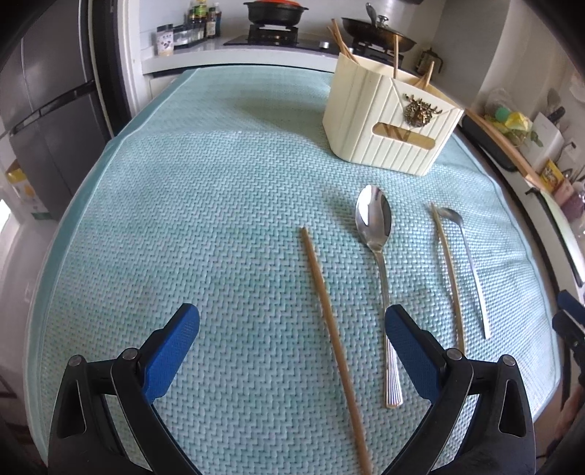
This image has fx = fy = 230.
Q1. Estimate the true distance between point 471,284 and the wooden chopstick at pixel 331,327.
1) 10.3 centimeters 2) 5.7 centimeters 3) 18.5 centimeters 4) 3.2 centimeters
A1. 3

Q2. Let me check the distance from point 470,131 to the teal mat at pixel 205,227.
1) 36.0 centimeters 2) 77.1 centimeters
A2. 2

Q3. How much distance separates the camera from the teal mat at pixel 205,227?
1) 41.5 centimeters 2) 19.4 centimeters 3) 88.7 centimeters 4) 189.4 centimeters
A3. 2

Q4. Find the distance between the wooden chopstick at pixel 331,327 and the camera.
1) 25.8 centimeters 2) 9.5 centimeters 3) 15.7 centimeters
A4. 3

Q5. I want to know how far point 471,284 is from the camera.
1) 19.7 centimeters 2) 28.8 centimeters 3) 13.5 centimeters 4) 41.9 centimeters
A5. 1

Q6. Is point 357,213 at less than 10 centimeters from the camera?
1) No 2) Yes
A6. 1

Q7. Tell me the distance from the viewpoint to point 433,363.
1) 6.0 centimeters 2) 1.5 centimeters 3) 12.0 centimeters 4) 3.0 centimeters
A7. 1

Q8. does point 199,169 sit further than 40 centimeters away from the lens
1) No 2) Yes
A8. 1

